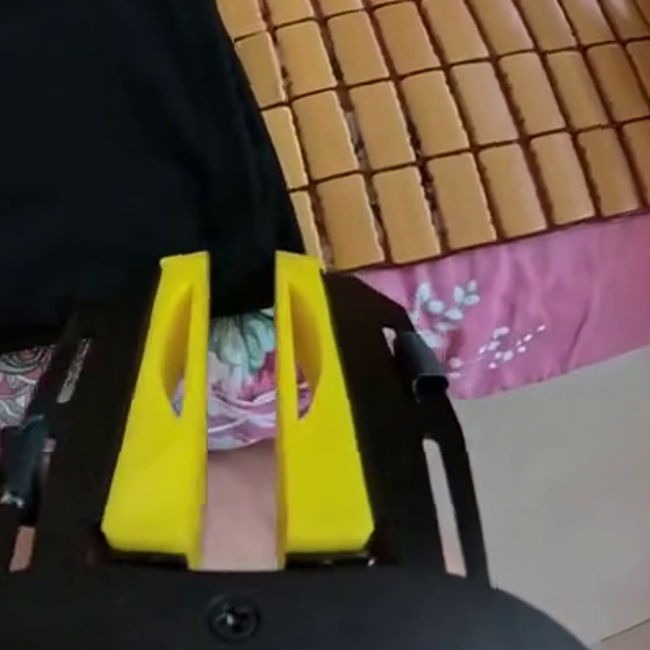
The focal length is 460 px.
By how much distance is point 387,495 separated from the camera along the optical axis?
2.77 inches

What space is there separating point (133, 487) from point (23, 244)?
179 millimetres

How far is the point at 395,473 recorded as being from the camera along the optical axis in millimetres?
74

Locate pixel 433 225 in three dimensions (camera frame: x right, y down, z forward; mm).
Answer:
(45, -40, 186)

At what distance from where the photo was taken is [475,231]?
0.185 meters

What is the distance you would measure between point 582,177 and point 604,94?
45 mm

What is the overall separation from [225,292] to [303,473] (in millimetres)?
127

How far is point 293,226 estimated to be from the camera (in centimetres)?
18.4

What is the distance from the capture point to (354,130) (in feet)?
0.609

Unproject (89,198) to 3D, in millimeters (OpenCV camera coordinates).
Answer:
(-106, -56, 185)

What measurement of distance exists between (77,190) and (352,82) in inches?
5.35

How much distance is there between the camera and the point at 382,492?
71mm

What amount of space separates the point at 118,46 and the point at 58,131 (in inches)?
2.08

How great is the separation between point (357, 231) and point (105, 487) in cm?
14.7

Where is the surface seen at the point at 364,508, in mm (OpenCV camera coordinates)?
(6, 27, 68)

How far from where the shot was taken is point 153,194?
18.6cm

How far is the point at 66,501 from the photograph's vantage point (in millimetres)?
60

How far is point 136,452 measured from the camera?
69 mm
